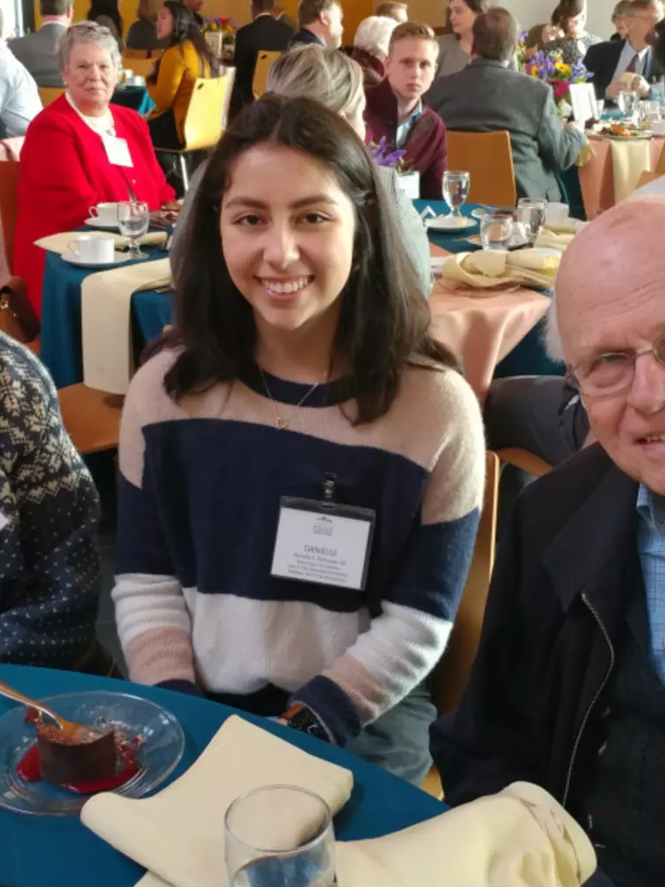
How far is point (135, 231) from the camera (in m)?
3.62
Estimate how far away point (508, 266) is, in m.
3.29
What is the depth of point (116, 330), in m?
3.24
